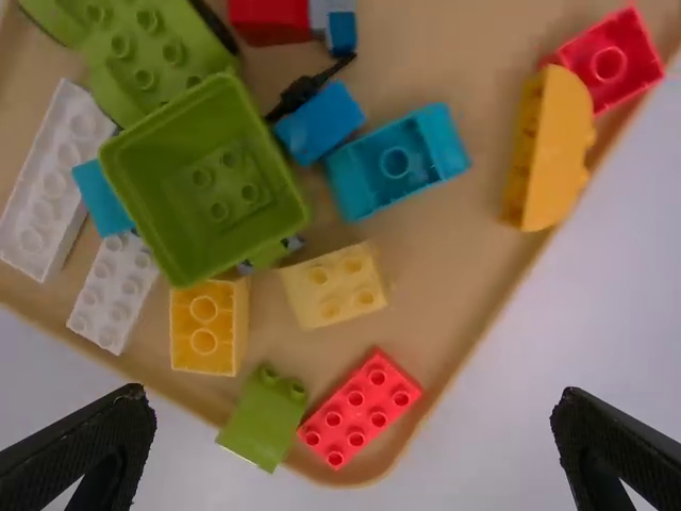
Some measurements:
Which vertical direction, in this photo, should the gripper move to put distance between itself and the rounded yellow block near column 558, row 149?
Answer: down
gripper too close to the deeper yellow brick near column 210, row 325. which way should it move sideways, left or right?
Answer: right
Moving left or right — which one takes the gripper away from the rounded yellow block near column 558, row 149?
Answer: left
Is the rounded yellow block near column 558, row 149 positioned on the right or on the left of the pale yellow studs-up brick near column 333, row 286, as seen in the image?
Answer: right
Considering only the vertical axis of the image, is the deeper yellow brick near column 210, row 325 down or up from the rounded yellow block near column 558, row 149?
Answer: down
